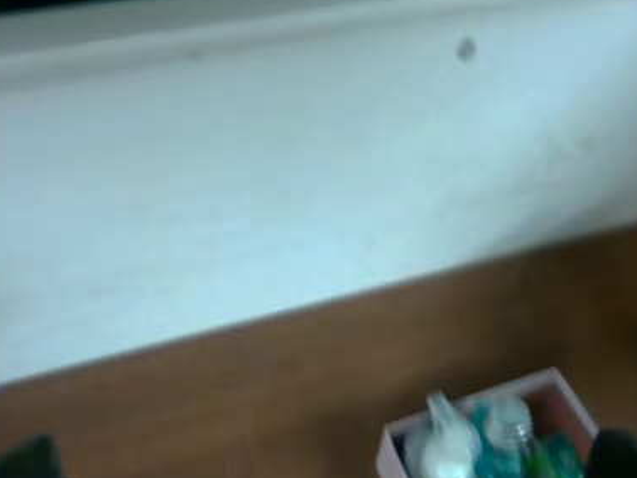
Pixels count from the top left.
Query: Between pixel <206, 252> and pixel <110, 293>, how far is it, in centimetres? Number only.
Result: 11.1
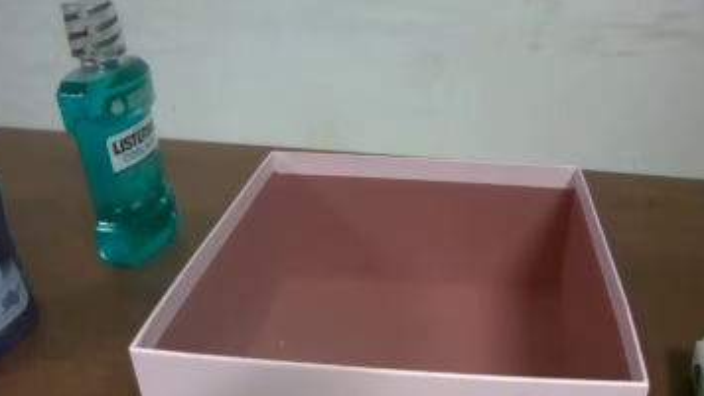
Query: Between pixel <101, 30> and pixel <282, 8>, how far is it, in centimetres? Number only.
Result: 21.8
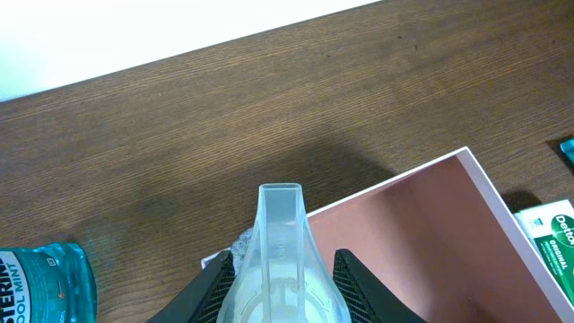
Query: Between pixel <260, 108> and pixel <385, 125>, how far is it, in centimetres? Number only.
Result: 13.3
